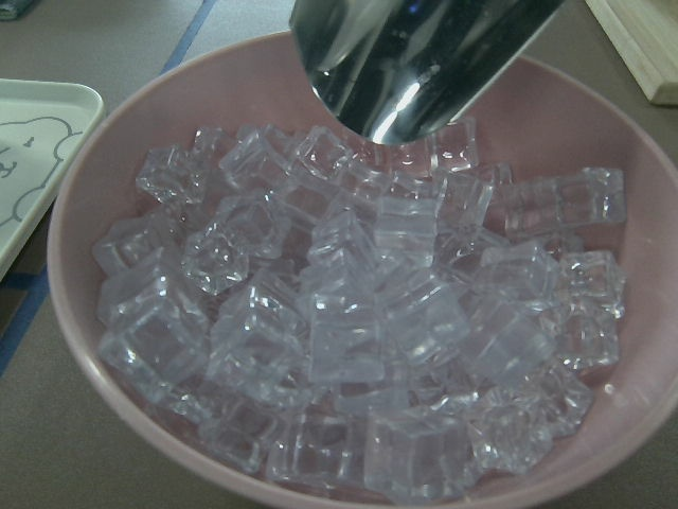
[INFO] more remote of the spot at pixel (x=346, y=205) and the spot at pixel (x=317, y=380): the spot at pixel (x=346, y=205)
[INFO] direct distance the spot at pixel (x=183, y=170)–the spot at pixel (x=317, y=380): 9.9 centimeters
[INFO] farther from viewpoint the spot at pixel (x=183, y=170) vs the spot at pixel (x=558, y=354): the spot at pixel (x=183, y=170)
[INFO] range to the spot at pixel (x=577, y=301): 17.2 centimeters
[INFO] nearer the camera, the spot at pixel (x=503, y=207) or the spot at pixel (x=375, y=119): the spot at pixel (x=375, y=119)
